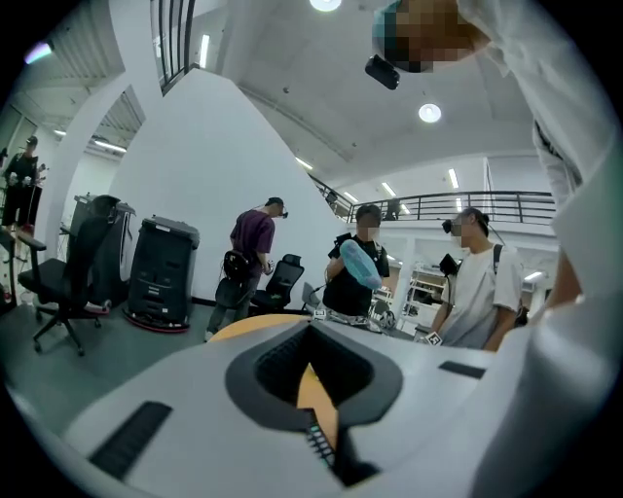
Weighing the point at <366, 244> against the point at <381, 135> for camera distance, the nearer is the point at <366, 244>.
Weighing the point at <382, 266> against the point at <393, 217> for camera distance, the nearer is the point at <382, 266>.
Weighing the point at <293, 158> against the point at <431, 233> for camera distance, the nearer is the point at <293, 158>.
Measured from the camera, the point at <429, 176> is 4.35 m away.
